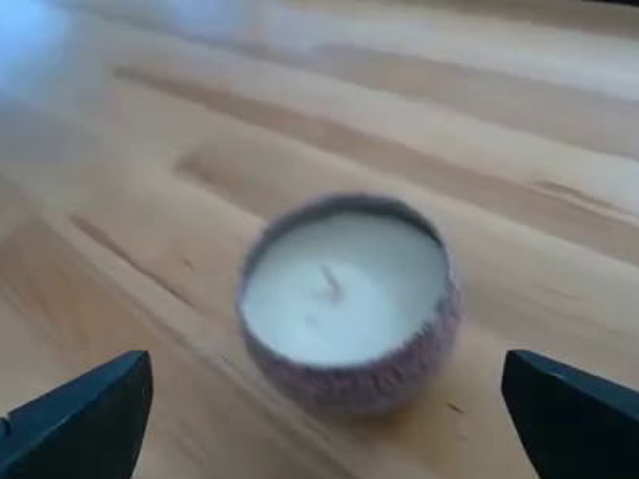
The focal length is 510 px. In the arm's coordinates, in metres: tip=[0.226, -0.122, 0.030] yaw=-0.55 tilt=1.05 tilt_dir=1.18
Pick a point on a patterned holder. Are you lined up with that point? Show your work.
Patterned holder: pixel (362, 388)
Going straight down, the gripper lands at: (372, 446)
Offset right in the picture ≈ 0.001 m
Offset up in the picture ≈ 0.006 m
Picture right, in the arm's axes = (cos(yaw), sin(yaw)) = (cos(-0.55), sin(-0.55)) = (0.853, -0.523)
Picture up, in the arm's axes = (-sin(yaw), cos(yaw)) = (0.523, 0.853)
Move = offset right × picture right + offset up × picture up = 0.001 × (0.853, -0.523) + 0.006 × (0.523, 0.853) = (0.004, 0.005) m
Goal = tip + move = (0.226, -0.122) + (0.004, 0.005) = (0.230, -0.117) m
Length of the move = √(0.004² + 0.005²) = 0.006 m
Lined up (within 0.02 m)? 0.006 < 0.02, so yes
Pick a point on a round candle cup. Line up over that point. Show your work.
Round candle cup: pixel (348, 288)
Going straight down, the gripper lands at: (372, 446)
Offset right in the picture ≈ 0.001 m
Offset up in the picture ≈ 0.033 m
Picture right, in the arm's axes = (cos(yaw), sin(yaw)) = (cos(-0.55), sin(-0.55)) = (0.853, -0.523)
Picture up, in the arm's axes = (-sin(yaw), cos(yaw)) = (0.523, 0.853)
Move = offset right × picture right + offset up × picture up = 0.001 × (0.853, -0.523) + 0.033 × (0.523, 0.853) = (0.018, 0.028) m
Goal = tip + move = (0.226, -0.122) + (0.018, 0.028) = (0.244, -0.094) m
Length of the move = √(0.018² + 0.028²) = 0.033 m
Already lined up (within 0.02 m)? 0.033 ≥ 0.02, so no
